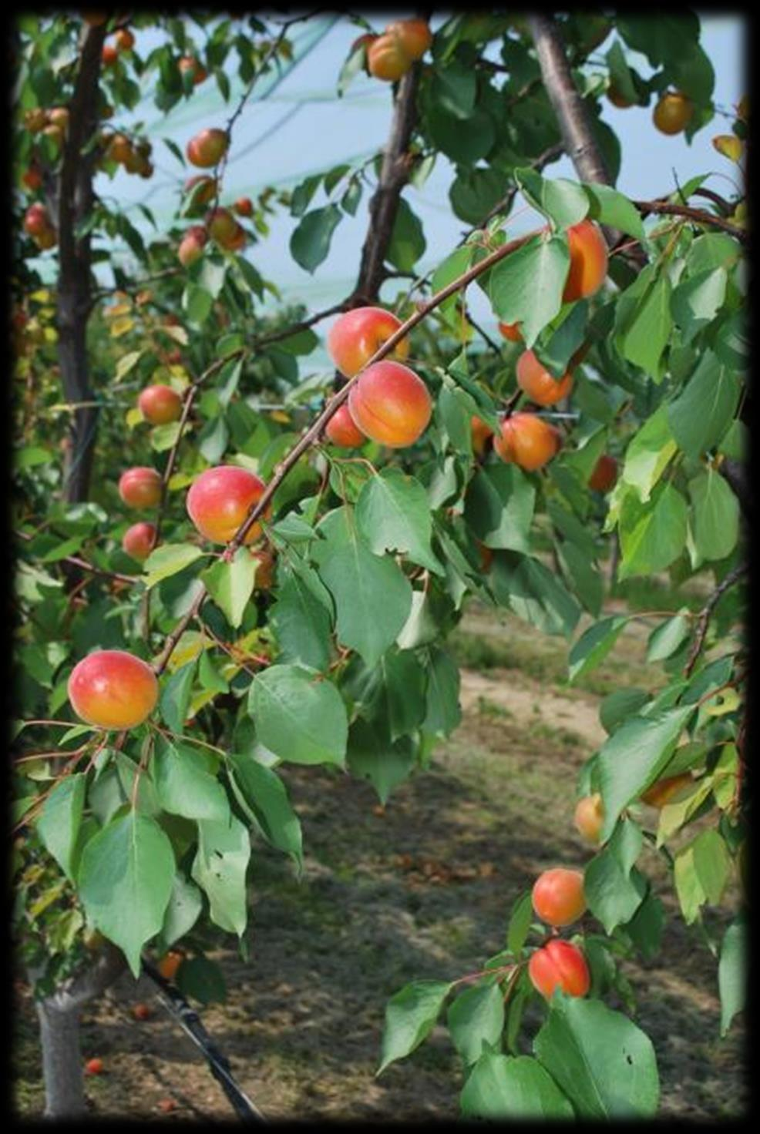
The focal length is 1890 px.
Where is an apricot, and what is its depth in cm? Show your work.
Position in the image: (112, 689)
Endpoints: (68, 682), (158, 696)
Apparent span = √((158 − 68)² + (696 − 682)²) = 91 px
Actual span ≈ 5.0 cm
Depth = focal length × actual span ÷ apparent span = 1890 × 5.0 ÷ 91 = 103.8 cm
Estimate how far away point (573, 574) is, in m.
1.309
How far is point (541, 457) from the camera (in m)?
1.266
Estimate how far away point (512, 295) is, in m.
1.022
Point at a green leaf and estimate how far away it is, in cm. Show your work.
Position in the image: (127, 882)
Endpoints: (129, 811), (132, 974)
Apparent span = √((132 − 129)² + (974 − 811)²) = 163 px
Actual span ≈ 8.5 cm
Depth = focal length × actual span ÷ apparent span = 1890 × 8.5 ÷ 163 = 98.6 cm
